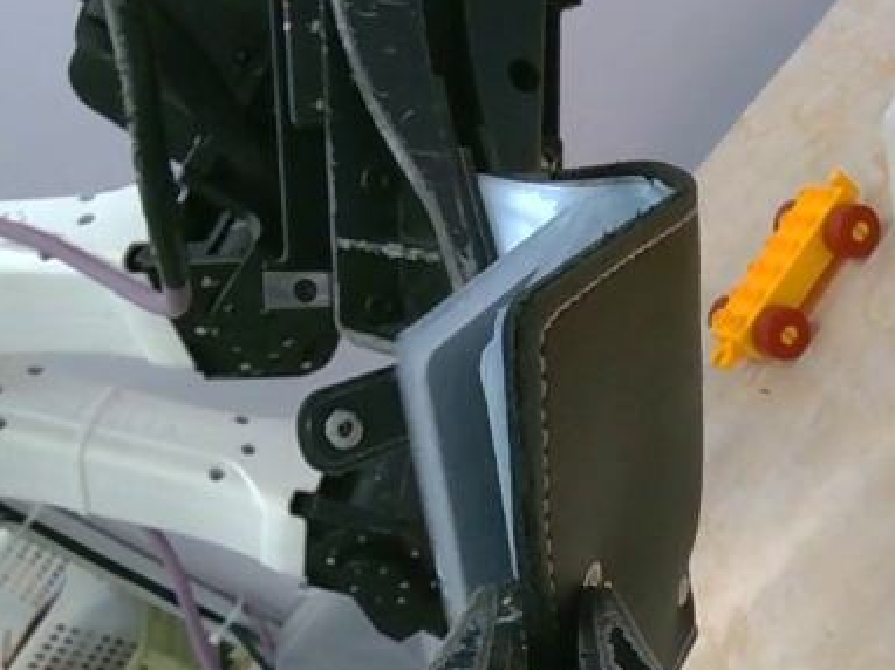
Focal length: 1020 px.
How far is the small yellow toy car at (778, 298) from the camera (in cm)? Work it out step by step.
True size ≈ 11.1 cm
Opposite edges: (734, 363), (856, 186)
Size in the image = √((856 - 734)² + (363 - 186)²) = 215 px
Depth = focal length · true size / size in the image = 1020 · 11.1 / 215 = 52.7 cm
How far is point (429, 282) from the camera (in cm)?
23.1
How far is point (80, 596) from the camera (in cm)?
84.6
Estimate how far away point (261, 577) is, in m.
0.853
